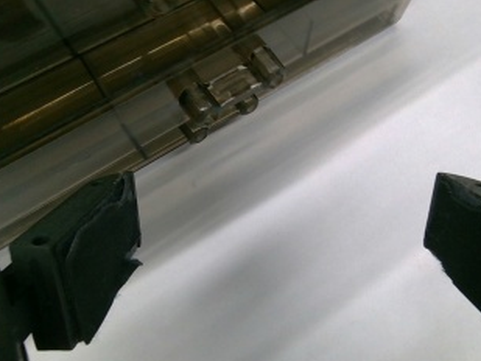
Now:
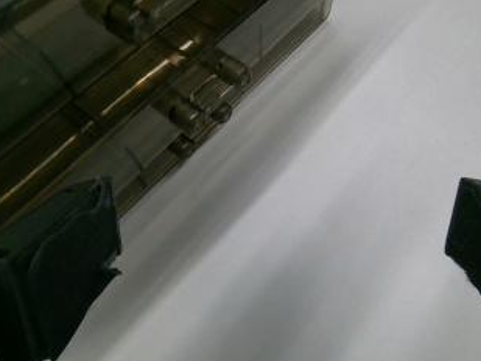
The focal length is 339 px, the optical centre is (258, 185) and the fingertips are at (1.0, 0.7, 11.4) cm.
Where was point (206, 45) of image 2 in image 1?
[245, 27]
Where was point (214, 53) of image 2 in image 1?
[251, 40]
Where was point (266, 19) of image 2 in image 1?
[320, 13]
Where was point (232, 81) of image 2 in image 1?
[261, 78]
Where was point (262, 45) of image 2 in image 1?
[309, 41]
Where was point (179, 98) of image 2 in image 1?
[196, 84]
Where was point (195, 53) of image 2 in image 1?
[233, 31]
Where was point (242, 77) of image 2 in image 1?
[273, 76]
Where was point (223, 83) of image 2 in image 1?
[250, 77]
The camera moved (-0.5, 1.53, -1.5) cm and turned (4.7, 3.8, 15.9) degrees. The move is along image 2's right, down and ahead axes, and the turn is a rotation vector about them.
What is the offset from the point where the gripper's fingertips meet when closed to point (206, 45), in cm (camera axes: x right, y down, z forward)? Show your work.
Same point in image 1: (245, 27)
Lens distortion: small
With the camera's turn undone = (245, 27) rotated by (-4.7, -3.8, -15.9) degrees = (185, 70)
Parallax in y = 70 - 45 = 25 px
Pixels from centre = 70 - 185 = -115 px
Depth = (focal length · move down - pixels from centre · move ahead) / parallax = (339 · 1.53 - (-115) · (-1.5)) / 25 = (518.67 - 172.5) / 25 = 346.17 / 25 = 13.8 cm
Right of the camera = (x - centre x) · depth / focal length = (206 - 258) · 13.8 / 339 = -2.1 cm
Down from the camera = (y - centre y) · depth / focal length = (45 - 185) · 13.8 / 339 = -5.7 cm
From the fingertips = (right, down, depth) - fingertips = (-2.1, -5.7, 13.8) - (1.0, 0.7, 11.4) = (-3.1, -6.4, 2.4) cm
Between the fingers? no
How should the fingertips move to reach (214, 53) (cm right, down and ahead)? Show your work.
Same point in image 1: (251, 40)
Lens distortion: small
With the camera's turn undone = (251, 40) rotated by (-4.7, -3.8, -15.9) degrees = (194, 81)
Parallax in y = 81 - 53 = 28 px
Pixels from centre = 81 - 185 = -104 px
Depth = (focal length · move down - pixels from centre · move ahead) / parallax = (339 · 1.53 - (-104) · (-1.5)) / 28 = (518.67 - 156) / 28 = 362.67 / 28 = 13.0 cm
Right of the camera = (x - centre x) · depth / focal length = (214 - 258) · 13.0 / 339 = -1.7 cm
Down from the camera = (y - centre y) · depth / focal length = (53 - 185) · 13.0 / 339 = -5.1 cm
From the fingertips = (right, down, depth) - fingertips = (-1.7, -5.1, 13.0) - (1.0, 0.7, 11.4) = (-2.7, -5.8, 1.6) cm
Between the fingers? no
